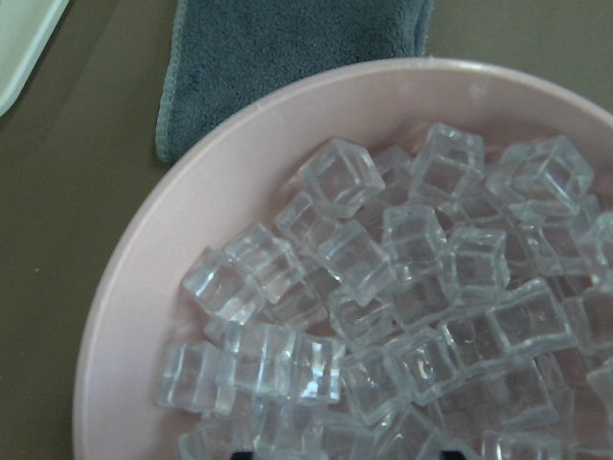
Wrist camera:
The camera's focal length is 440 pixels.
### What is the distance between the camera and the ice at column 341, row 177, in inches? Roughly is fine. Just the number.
7

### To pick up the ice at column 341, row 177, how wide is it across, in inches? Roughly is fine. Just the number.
1

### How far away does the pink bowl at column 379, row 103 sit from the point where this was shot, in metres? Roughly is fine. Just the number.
0.15

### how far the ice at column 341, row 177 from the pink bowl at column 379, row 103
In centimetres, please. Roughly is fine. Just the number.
3

